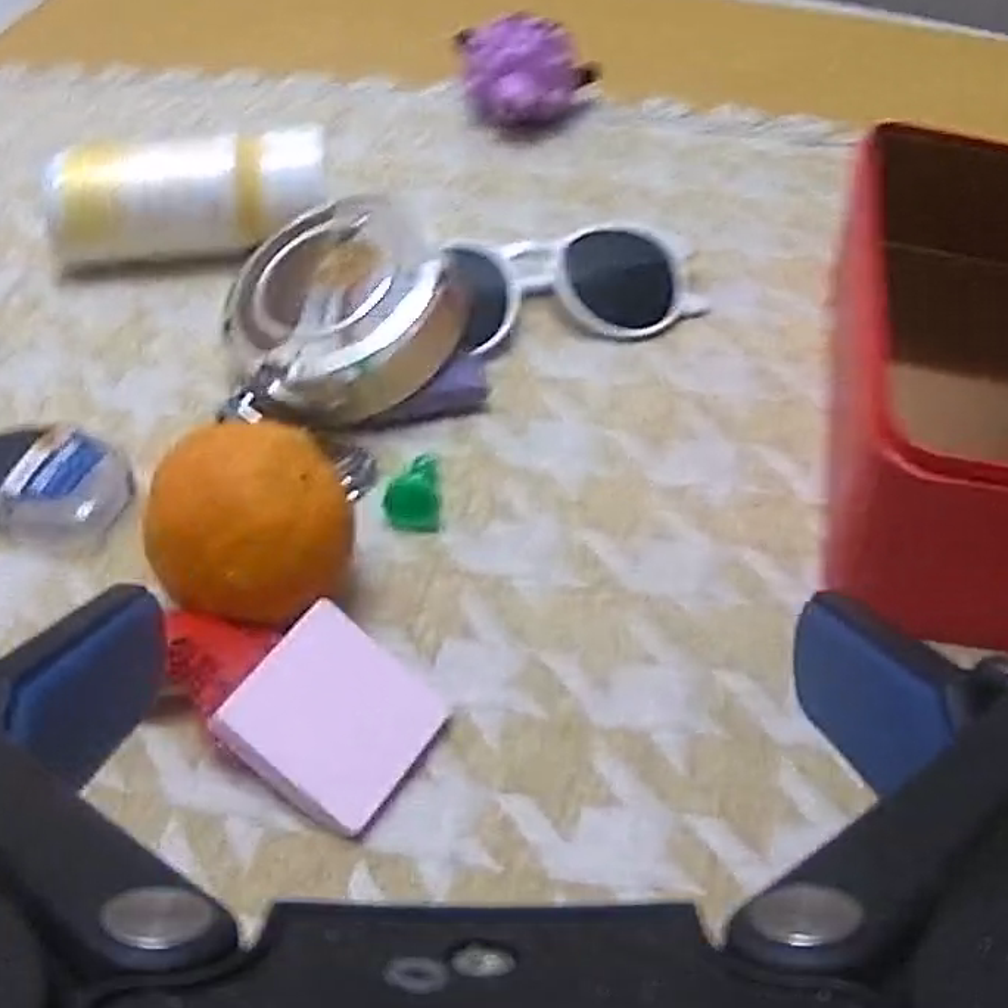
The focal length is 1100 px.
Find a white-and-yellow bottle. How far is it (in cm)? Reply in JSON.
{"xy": [179, 195], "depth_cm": 38.5}
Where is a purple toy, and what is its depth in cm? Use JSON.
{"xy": [518, 68], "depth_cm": 47.2}
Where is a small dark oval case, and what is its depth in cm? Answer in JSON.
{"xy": [55, 482], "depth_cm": 29.7}
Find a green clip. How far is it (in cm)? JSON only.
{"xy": [414, 498], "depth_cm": 30.3}
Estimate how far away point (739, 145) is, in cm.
48.8
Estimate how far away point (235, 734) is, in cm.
23.0
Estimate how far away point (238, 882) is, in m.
0.221
